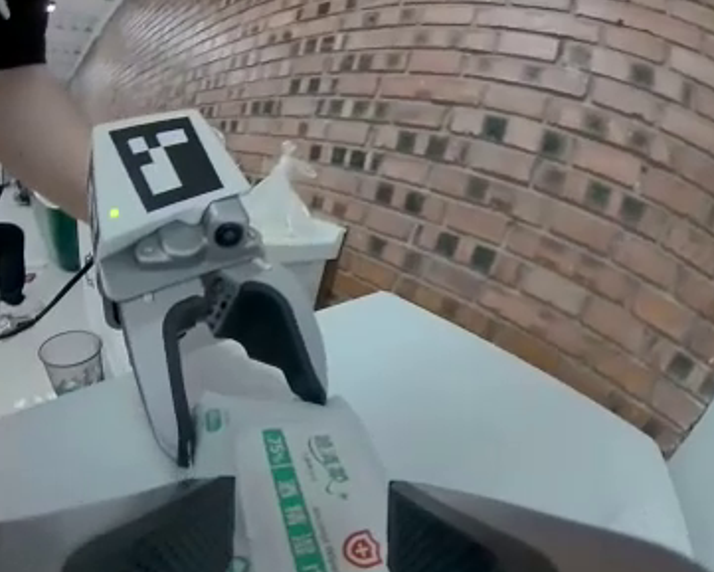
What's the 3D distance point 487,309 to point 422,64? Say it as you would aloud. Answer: Five hundred thirty-two millimetres
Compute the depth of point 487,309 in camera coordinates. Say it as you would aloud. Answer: Five hundred eighty-two millimetres
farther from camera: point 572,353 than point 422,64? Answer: No
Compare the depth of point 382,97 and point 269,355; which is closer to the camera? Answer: Point 269,355
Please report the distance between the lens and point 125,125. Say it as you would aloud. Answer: One hundred thirty millimetres
